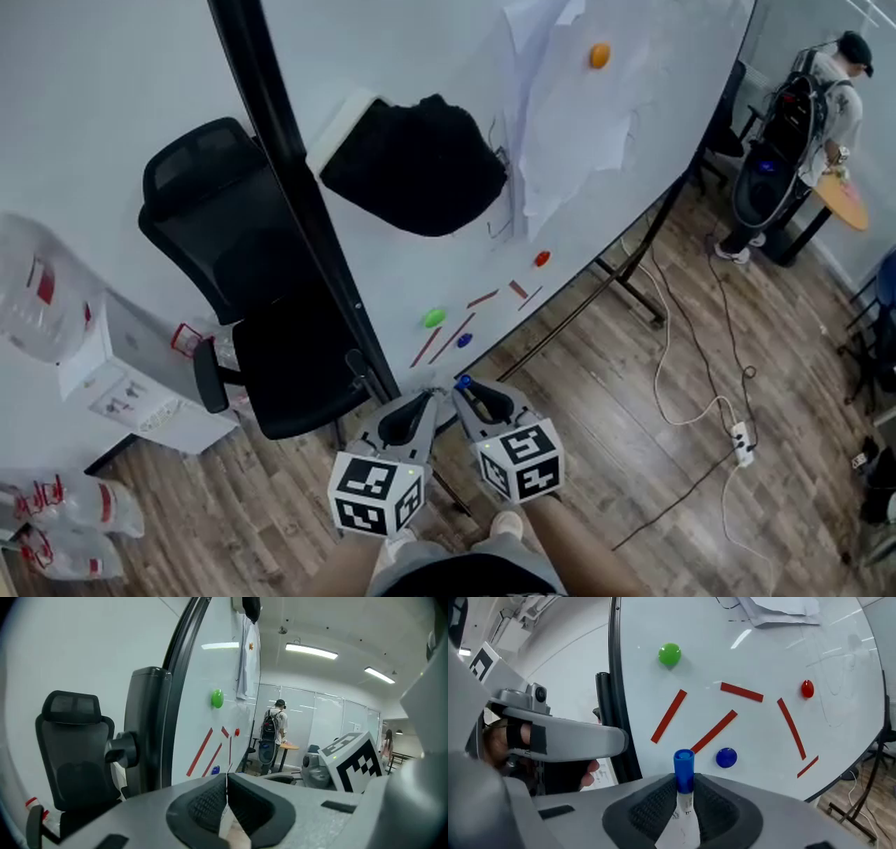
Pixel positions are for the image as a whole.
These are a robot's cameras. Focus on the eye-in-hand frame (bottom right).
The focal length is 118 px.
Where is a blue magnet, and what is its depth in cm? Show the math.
Position in the image: (726, 757)
Edge pixels: (715, 758), (737, 758)
Size in the image = 737 - 715 = 22 px
True size ≈ 3.0 cm
Distance = focal length × true size / size in the image = 118 × 3.0 / 22 = 16.1 cm
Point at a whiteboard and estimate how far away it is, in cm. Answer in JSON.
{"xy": [770, 665], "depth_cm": 14.5}
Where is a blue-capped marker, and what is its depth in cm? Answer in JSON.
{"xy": [683, 786], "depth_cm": 10.2}
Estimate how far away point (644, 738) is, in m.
0.16
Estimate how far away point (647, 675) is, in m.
0.15
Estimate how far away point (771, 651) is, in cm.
14.3
